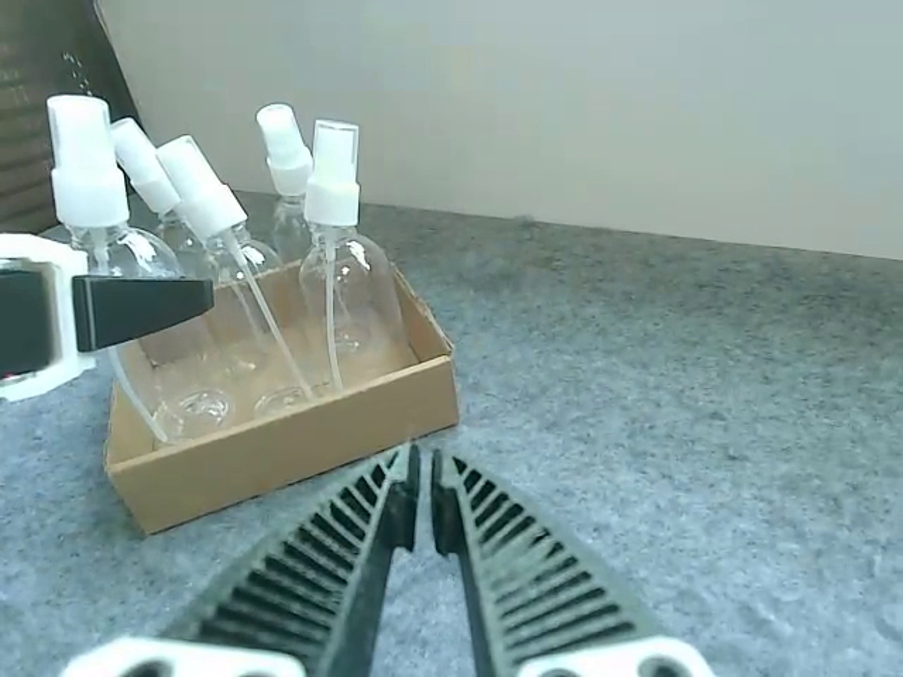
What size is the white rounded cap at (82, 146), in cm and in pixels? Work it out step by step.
Actual span ≈ 4.3 cm
Opposite edges: (75, 96), (94, 226)
Span in the image = √((94 - 75)² + (226 - 96)²) = 131 px
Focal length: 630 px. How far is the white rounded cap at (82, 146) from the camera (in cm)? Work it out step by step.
Depth = focal length · actual span / span in the image = 630 · 4.3 / 131 = 20.7 cm
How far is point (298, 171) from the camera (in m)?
0.317
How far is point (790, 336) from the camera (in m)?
0.335
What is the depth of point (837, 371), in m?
0.307
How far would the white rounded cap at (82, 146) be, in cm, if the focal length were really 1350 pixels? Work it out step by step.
Depth = focal length · actual span / span in the image = 1350 · 4.3 / 131 = 44.3 cm
